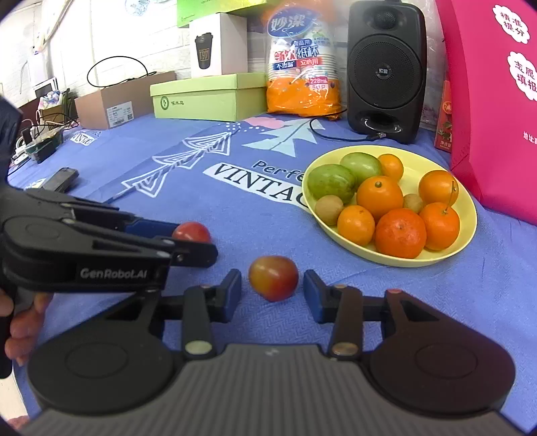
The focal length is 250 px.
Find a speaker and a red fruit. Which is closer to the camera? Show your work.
Speaker: at (386, 59), depth ≈ 28.8 cm
Red fruit: at (273, 276), depth ≈ 14.4 cm
Depths: 14.4 < 28.8
Answer: red fruit
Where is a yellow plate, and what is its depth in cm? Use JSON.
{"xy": [416, 165], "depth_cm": 26.8}
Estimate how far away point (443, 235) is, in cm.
16.4
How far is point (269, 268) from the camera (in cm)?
14.6
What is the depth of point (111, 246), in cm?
10.1
